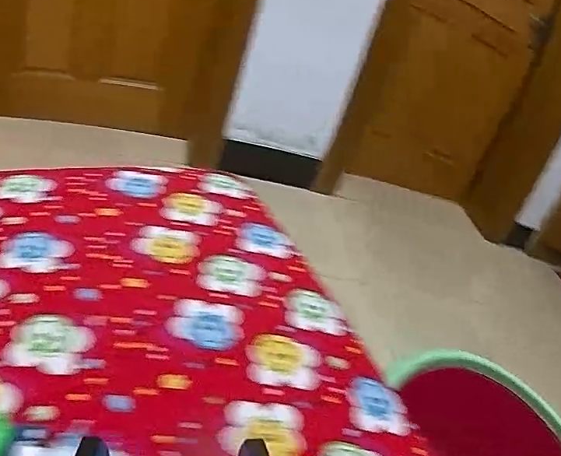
How far away from the viewer does the point at x=194, y=102 sit? Measure in feet. Return JSON.
Answer: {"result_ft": 5.3}
Need to know if the point at x=379, y=422 is further from the camera than the point at x=2, y=85. Return JSON.
Answer: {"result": false}
Does the point at x=187, y=264 lie beyond 0.4 feet of the camera? Return JSON.
Answer: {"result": true}
Check the photo: how much farther is the point at x=530, y=278 than the point at x=61, y=6? Measure in feet. Return JSON.
Answer: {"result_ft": 1.8}
Please estimate how far the point at x=61, y=6 lies from the point at x=2, y=85. Measure in feet. Return JSON.
Answer: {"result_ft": 1.2}
How much distance lies between the point at x=530, y=278 and the point at x=194, y=102, point to point? Measure in feet. Return JSON.
Answer: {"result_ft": 5.1}
